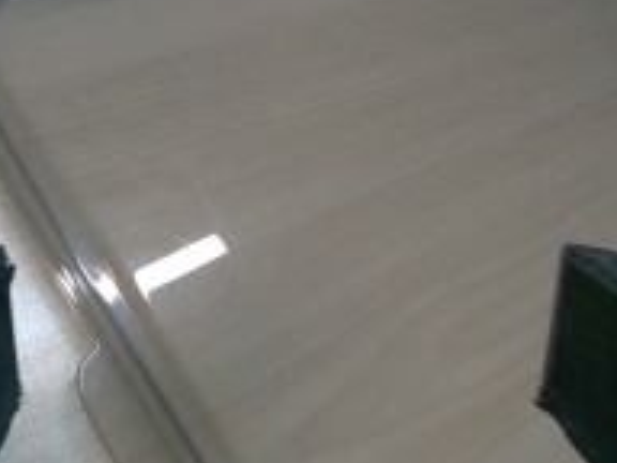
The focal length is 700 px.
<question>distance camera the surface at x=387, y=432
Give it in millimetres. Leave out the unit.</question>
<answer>154</answer>
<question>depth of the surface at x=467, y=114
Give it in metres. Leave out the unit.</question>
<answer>0.228</answer>
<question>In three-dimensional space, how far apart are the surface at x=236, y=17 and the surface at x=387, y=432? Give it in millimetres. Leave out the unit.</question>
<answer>121</answer>
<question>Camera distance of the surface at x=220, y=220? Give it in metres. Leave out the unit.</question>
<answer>0.161</answer>
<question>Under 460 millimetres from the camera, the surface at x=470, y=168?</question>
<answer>Yes</answer>
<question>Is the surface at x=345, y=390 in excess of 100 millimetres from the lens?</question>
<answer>Yes</answer>
